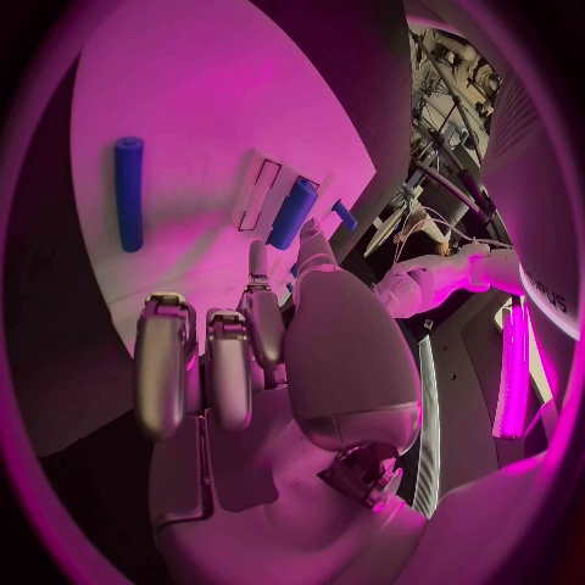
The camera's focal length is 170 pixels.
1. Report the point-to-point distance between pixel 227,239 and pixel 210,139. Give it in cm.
7.9 centimetres
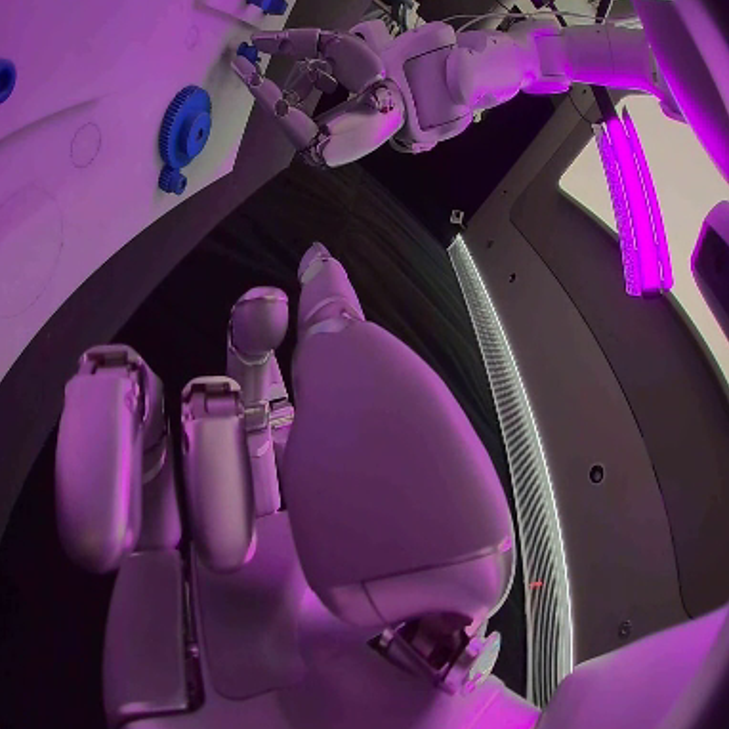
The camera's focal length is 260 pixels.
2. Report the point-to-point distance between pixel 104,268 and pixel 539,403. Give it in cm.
209.6 centimetres
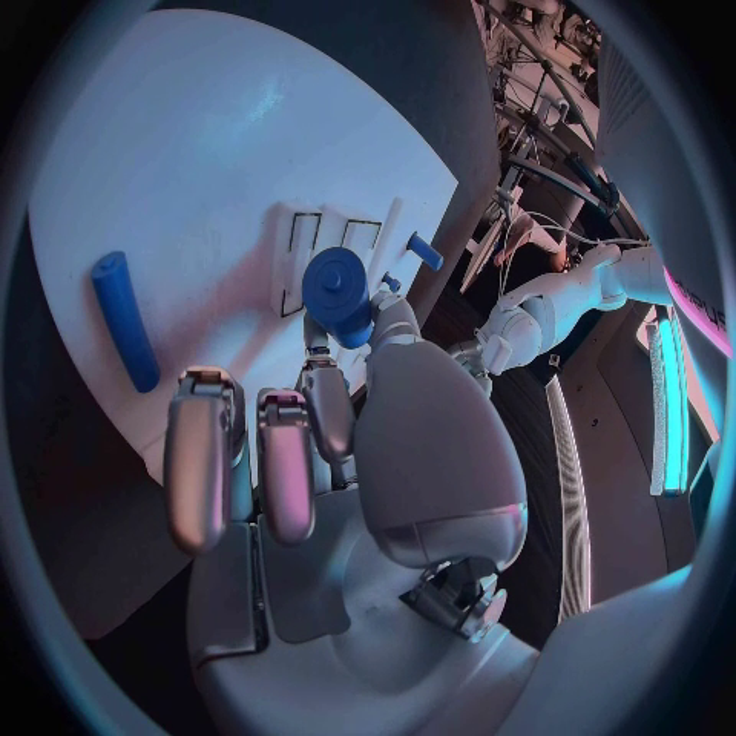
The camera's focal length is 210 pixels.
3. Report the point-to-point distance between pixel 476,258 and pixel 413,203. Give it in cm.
153.9 centimetres
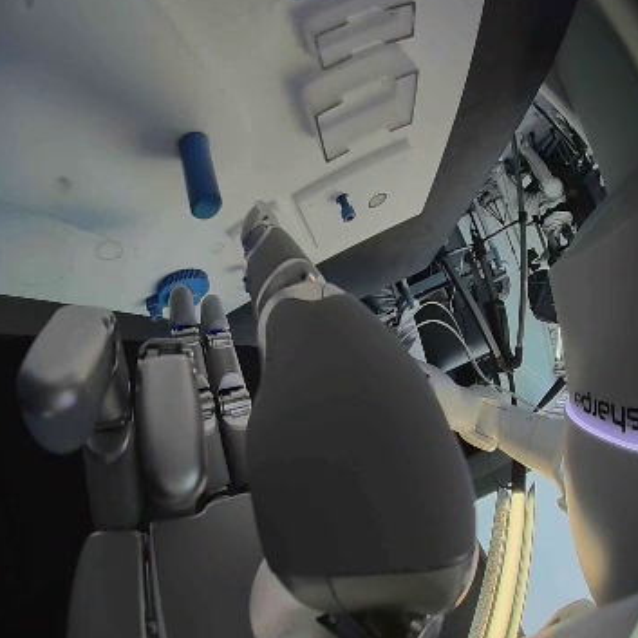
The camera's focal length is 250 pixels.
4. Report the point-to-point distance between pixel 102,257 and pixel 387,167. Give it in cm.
25.4 centimetres
